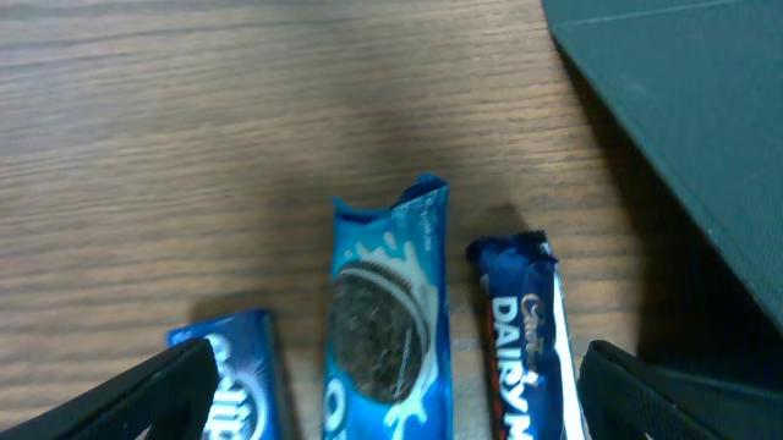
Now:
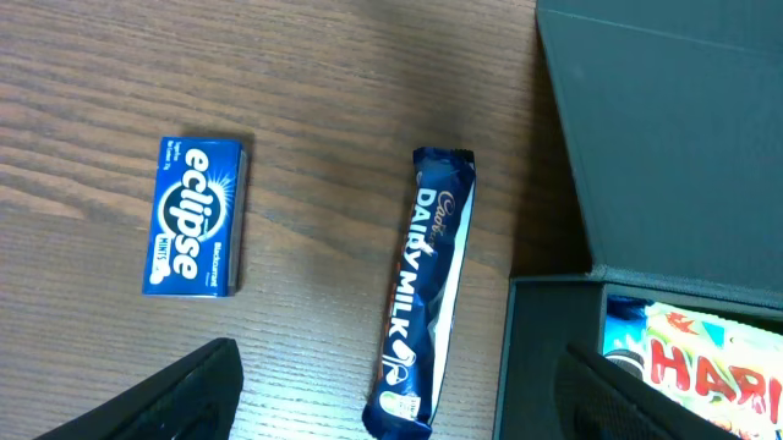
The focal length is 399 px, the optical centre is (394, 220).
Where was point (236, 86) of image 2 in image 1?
[236, 232]
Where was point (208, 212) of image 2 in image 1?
[244, 411]
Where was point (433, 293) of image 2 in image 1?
[557, 434]
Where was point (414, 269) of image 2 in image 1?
[522, 411]
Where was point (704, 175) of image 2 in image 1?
out of view
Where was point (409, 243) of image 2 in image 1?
[503, 376]
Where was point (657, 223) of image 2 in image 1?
out of view
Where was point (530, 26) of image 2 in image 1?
[549, 49]
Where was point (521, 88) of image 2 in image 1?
[566, 124]
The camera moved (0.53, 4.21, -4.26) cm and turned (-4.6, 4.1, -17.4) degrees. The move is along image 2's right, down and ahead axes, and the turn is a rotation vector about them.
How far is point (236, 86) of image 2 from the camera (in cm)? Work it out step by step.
In image 1: (236, 232)
Lens distortion: small
Corrected for the turn = (236, 232) rotated by (4.6, -4.1, 17.4) degrees = (210, 146)
Parallax in y = 146 - 86 = 60 px
Pixels from centre = 146 - 220 = -74 px
Depth = (focal length × move down - pixels from centre × move ahead) / parallax = (399 × 4.21 - (-74) × (-4.26)) / 60 = (1679.79 - 315.24) / 60 = 1364.55 / 60 = 22.7 cm
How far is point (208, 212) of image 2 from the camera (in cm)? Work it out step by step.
In image 1: (244, 411)
Lens distortion: small
Corrected for the turn = (244, 411) rotated by (4.6, -4.1, 17.4) degrees = (170, 322)
Parallax in y = 322 - 212 = 110 px
Pixels from centre = 322 - 220 = 102 px
Depth = (focal length × move down - pixels from centre × move ahead) / parallax = (399 × 4.21 - 102 × (-4.26)) / 110 = (1679.79 - (-434.52)) / 110 = 2114.31 / 110 = 19.2 cm
